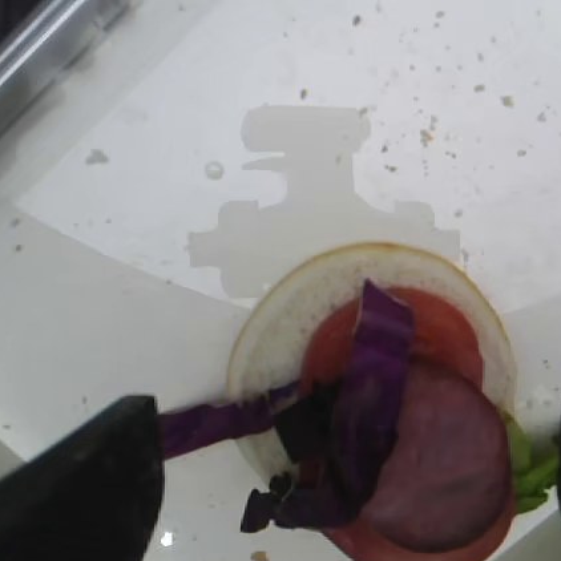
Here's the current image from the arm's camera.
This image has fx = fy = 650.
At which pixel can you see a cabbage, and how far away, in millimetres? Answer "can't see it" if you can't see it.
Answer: (x=343, y=444), 181mm
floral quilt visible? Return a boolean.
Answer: false
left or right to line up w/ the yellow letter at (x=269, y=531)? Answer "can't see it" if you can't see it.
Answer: can't see it
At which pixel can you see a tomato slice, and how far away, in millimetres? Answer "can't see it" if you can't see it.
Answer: (x=444, y=330), 199mm
